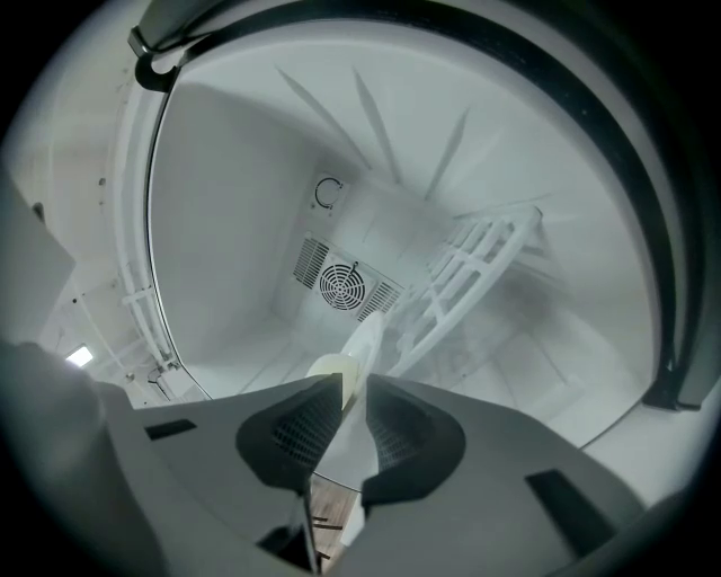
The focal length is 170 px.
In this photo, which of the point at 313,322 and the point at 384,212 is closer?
the point at 384,212

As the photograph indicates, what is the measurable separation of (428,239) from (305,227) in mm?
191

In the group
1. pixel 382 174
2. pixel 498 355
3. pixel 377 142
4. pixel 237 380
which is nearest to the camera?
pixel 377 142

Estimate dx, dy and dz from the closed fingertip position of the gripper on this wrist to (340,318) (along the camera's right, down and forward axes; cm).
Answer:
(-1.9, 0.1, 20.2)

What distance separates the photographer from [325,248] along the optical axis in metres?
0.269

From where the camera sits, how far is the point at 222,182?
12.8cm

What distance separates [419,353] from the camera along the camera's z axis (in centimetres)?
8.9

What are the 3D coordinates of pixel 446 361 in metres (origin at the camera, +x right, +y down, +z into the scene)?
(0.162, 0.128, 0.267)

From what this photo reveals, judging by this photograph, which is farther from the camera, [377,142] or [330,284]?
[330,284]

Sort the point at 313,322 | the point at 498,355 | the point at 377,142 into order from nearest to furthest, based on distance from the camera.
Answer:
1. the point at 377,142
2. the point at 498,355
3. the point at 313,322

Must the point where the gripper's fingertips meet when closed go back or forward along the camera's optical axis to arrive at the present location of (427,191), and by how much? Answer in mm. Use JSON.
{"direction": "forward", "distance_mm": 33}

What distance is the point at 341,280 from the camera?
27.2 cm

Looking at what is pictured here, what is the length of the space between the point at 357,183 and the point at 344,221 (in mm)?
59

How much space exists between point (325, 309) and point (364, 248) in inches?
5.35

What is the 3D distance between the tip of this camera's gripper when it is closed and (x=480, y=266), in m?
0.102

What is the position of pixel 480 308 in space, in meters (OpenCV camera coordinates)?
(0.189, 0.029, 0.222)

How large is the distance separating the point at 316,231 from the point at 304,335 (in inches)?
8.62

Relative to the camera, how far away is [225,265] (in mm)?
197

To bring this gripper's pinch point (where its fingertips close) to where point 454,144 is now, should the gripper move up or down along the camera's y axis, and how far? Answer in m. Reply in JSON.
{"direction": "up", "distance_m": 0.112}

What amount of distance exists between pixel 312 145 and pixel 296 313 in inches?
11.60

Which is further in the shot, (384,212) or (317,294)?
(317,294)

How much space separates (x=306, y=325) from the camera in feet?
1.119

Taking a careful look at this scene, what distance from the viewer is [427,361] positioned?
282mm

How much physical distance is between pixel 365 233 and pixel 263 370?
0.951ft

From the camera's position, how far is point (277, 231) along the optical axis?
9.84 inches

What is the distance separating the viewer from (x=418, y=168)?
0.101m

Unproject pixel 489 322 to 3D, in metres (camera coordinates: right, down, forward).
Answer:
(0.209, 0.053, 0.221)
